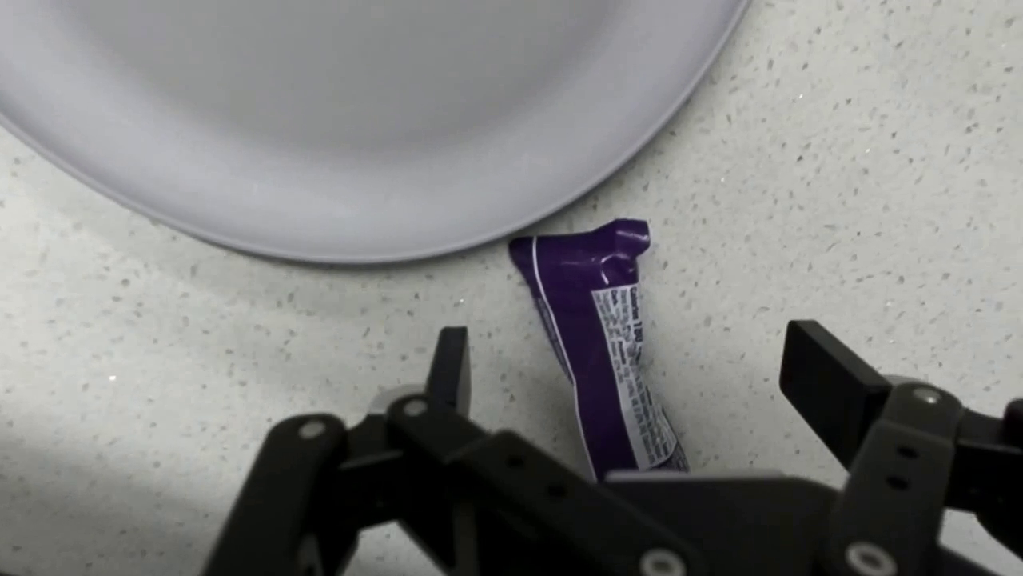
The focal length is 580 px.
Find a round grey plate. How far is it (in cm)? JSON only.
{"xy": [332, 130], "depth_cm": 19.2}
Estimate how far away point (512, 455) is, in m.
0.091
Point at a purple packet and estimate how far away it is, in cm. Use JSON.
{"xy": [577, 266], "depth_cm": 20.0}
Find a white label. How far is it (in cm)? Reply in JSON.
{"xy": [651, 437], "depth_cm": 21.8}
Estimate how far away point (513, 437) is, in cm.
9.5
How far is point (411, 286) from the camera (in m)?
0.217
